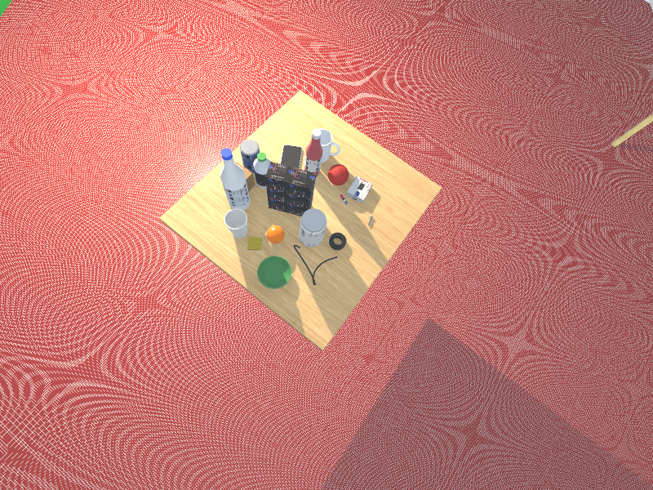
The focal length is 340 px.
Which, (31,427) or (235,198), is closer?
(235,198)

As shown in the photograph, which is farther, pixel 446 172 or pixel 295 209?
pixel 446 172

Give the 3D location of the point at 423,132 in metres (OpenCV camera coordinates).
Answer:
(0.733, -0.850, 2.595)

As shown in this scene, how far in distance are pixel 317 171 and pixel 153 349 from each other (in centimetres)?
137.2

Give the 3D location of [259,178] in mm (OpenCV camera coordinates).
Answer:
(-240, -238, 1223)

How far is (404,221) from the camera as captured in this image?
1298 mm

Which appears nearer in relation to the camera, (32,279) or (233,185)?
(233,185)

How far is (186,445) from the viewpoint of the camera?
1.728m

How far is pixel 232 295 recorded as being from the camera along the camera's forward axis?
201.5cm

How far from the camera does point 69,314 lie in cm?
188.4

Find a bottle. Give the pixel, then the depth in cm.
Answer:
(313, 153), 118.3 cm

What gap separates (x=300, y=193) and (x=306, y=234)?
13.3 centimetres

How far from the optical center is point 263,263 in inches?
45.68

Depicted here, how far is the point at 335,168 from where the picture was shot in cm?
126.4

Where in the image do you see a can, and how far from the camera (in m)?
(249, 153), 1.188 m

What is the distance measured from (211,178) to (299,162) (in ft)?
1.115

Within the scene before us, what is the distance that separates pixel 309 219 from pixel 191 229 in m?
0.431

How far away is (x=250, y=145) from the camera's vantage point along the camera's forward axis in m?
1.200

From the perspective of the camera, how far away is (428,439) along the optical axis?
73.14 inches
